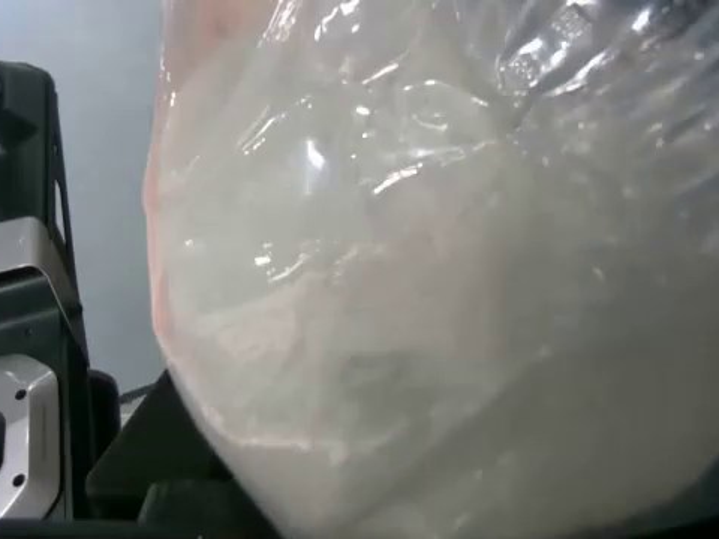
Quick one: the spot at pixel (15, 74) or the spot at pixel (36, 282), which is farther out from the camera? spot at pixel (15, 74)
Would the spot at pixel (57, 464) be farther from the viewpoint than the spot at pixel (51, 174)? no
What's the distance to the spot at pixel (38, 264) from the camera position (cm)? 35.8
